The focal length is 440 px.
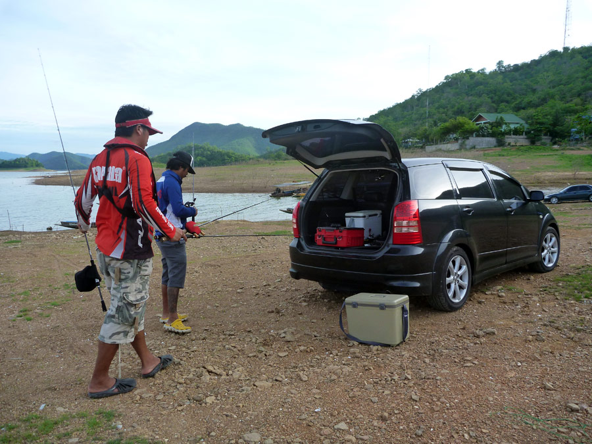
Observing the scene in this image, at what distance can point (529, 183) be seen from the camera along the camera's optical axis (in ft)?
99.2

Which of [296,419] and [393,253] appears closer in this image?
[296,419]

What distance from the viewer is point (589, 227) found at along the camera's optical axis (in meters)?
11.0

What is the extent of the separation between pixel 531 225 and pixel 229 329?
4101mm

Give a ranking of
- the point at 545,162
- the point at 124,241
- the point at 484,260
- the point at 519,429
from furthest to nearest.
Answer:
the point at 545,162 > the point at 484,260 > the point at 124,241 > the point at 519,429

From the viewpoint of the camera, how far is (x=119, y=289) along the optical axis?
310 cm

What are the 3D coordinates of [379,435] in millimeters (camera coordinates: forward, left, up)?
(2430, -460, -1183)

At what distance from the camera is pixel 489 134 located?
69.6 m

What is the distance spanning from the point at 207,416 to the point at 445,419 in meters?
1.42

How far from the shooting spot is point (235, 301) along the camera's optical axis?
5.45m

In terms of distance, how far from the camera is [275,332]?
13.9ft

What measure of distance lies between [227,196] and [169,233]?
29795mm

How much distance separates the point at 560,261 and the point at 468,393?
187 inches

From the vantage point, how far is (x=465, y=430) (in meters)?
2.41

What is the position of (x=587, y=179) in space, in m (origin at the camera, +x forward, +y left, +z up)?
(30.48, -20.21, 2.92)

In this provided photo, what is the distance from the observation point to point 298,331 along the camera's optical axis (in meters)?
4.24

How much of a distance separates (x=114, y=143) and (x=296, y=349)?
7.27 feet

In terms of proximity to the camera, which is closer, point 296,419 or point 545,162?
point 296,419

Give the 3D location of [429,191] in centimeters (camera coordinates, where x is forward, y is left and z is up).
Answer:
(429, -130, 30)

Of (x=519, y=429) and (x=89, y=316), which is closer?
(x=519, y=429)

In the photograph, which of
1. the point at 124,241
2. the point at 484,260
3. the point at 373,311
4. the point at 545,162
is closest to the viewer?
the point at 124,241

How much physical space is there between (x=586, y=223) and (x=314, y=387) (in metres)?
12.1

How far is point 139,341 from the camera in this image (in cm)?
331
